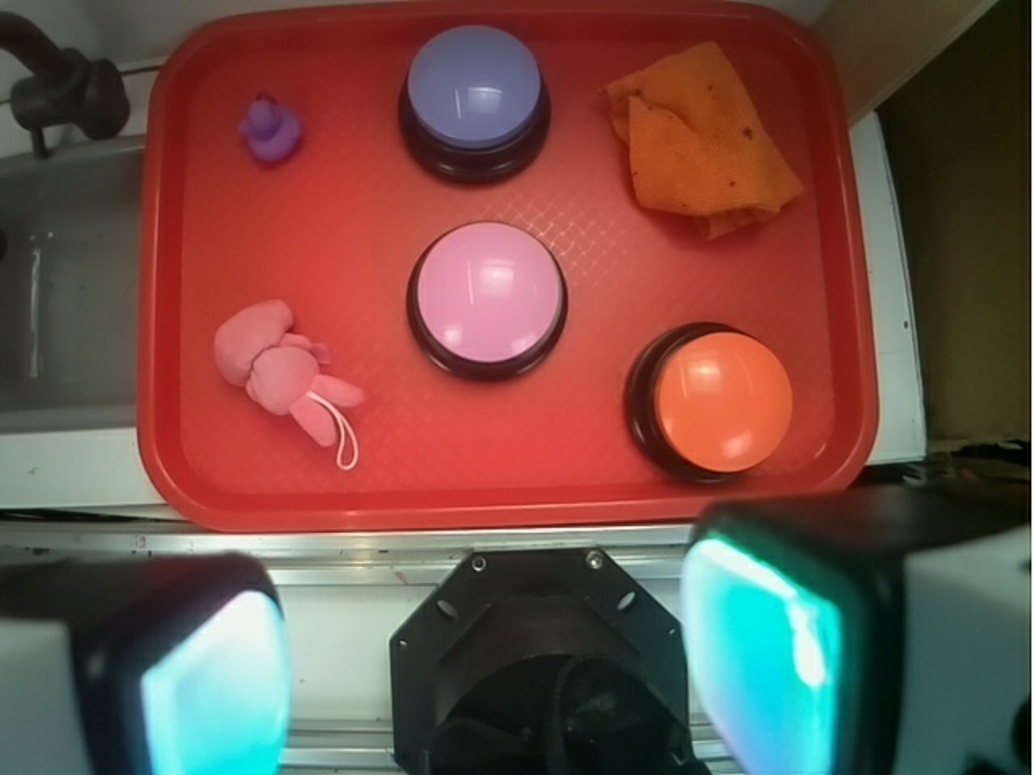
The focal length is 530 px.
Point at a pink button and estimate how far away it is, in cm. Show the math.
Position in the image: (486, 293)
Edge pixels: (486, 223), (486, 378)
Span in pixels = 378 - 223 = 155 px
Physical span ≈ 7.8 cm
Depth = focal length * physical span / span in pixels = 530 * 7.8 / 155 = 26.7 cm
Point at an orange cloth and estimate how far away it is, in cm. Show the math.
Position in the image: (702, 144)
Edge pixels: (659, 62), (737, 228)
Span in pixels = sqrt((737 - 659)^2 + (228 - 62)^2) = 183 px
Physical span ≈ 10.0 cm
Depth = focal length * physical span / span in pixels = 530 * 10.0 / 183 = 29.0 cm
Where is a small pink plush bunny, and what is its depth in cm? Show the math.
Position in the image: (280, 370)
Edge pixels: (232, 317), (357, 442)
Span in pixels = sqrt((357 - 232)^2 + (442 - 317)^2) = 177 px
Physical span ≈ 8.9 cm
Depth = focal length * physical span / span in pixels = 530 * 8.9 / 177 = 26.6 cm
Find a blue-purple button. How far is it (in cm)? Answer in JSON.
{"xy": [472, 89], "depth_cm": 26.8}
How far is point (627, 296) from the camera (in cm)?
29.6
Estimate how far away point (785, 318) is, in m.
0.30
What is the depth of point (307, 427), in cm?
25.7
